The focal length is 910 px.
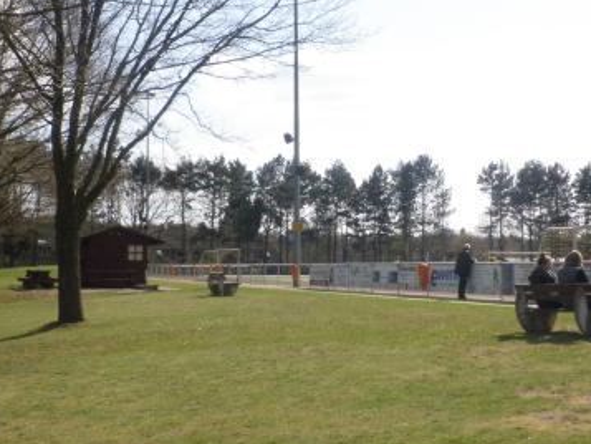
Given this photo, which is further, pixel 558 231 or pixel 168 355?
pixel 558 231

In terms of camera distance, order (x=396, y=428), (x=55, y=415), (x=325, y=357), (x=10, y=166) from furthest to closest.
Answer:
(x=10, y=166)
(x=325, y=357)
(x=55, y=415)
(x=396, y=428)

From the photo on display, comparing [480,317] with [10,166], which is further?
[10,166]

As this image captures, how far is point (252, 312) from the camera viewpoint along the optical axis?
76.6ft

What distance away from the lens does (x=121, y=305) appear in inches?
1161

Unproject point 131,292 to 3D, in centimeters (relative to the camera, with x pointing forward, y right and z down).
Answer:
(4044, -728, 312)

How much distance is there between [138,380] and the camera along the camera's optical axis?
1233 centimetres

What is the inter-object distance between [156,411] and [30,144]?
2297cm

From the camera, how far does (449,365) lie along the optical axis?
1172cm

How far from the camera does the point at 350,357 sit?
13.2 m

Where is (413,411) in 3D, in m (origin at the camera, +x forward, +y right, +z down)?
(8.89, 1.15, 1.85)

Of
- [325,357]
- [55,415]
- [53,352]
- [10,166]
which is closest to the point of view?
[55,415]

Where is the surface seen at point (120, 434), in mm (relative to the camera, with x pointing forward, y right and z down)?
(8901, -1709, 2071)

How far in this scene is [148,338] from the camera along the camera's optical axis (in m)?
17.6

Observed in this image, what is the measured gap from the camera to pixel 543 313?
14797 mm

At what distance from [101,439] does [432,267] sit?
2392 centimetres

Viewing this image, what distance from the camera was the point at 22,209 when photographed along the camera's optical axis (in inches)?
2343

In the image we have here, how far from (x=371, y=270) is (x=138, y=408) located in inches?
1046

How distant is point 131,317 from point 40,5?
11.6 metres

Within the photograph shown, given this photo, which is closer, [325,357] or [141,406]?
[141,406]

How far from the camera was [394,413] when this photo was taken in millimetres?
8878

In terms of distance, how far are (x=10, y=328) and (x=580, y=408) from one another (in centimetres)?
1684

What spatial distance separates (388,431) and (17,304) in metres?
28.3
